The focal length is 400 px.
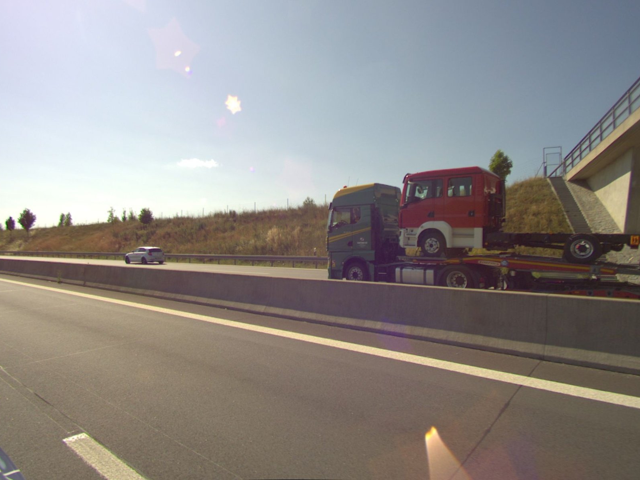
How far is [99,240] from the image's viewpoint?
57927 mm

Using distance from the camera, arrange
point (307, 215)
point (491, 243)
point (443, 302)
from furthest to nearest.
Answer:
point (307, 215) > point (491, 243) > point (443, 302)

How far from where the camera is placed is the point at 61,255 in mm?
50955

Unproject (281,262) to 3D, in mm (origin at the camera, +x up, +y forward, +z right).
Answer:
(-1756, 32610, -3255)

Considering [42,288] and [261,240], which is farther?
[261,240]

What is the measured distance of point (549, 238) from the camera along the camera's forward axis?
433 inches

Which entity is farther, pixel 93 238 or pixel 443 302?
pixel 93 238

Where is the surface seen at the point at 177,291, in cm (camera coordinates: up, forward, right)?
(-131, 1025, -375)

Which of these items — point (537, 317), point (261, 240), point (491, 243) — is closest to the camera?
point (537, 317)

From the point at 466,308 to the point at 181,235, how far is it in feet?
146

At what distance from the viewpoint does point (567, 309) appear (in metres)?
5.14

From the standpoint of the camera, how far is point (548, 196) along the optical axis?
36.1ft

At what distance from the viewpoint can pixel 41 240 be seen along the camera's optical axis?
7038 centimetres

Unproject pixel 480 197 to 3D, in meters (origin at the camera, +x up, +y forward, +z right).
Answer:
(1.23, 12.00, 4.67)

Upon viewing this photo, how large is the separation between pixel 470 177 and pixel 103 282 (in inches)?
478

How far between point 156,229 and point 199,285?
48.4m

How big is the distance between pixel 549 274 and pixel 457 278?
2.37 metres

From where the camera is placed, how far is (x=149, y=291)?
1100cm

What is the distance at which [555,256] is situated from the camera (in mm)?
12275

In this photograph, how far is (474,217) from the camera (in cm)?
1211

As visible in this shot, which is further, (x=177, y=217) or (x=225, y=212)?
(x=177, y=217)

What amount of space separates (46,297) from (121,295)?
81.1 inches

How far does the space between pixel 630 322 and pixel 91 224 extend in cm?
8098
